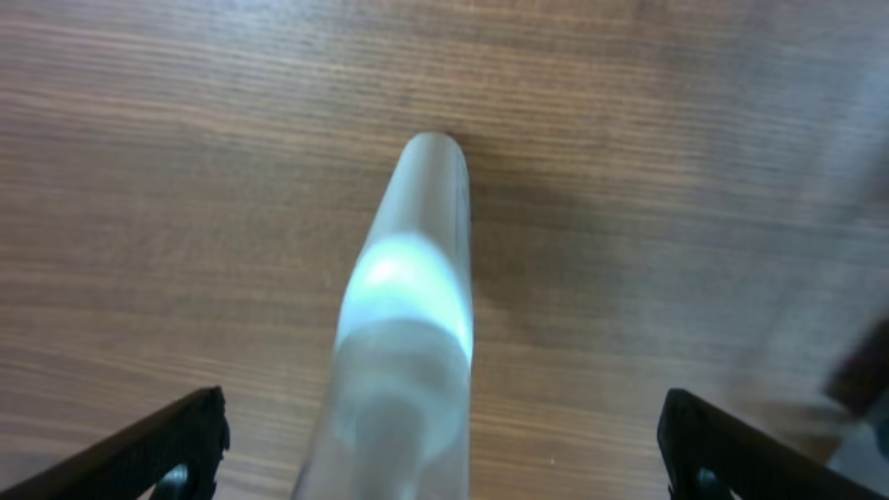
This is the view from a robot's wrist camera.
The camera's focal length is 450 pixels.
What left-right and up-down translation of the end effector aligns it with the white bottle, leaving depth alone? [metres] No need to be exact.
Left: 0.00 metres, up: 0.03 metres.
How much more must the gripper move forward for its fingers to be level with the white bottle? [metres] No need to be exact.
0.02 metres.
